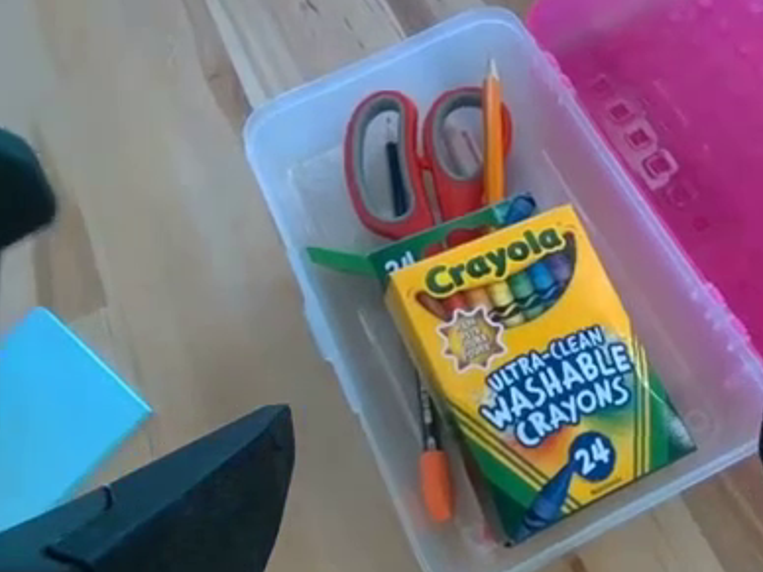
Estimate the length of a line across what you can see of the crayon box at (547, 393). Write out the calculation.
True size ≈ 9.4 cm
Endpoints: (471, 241), (599, 498)
Size in pixels = √((599 - 471)² + (498 - 241)²) = 287 px
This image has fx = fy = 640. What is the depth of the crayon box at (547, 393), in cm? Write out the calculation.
Depth = focal length × true size / size in pixels = 640 × 9.4 / 287 = 21.0 cm
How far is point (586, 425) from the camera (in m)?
0.206
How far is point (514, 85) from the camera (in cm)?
28.9
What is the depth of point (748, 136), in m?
0.291
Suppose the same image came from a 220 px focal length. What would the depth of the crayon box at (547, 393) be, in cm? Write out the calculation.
Depth = focal length × true size / size in pixels = 220 × 9.4 / 287 = 7.2 cm
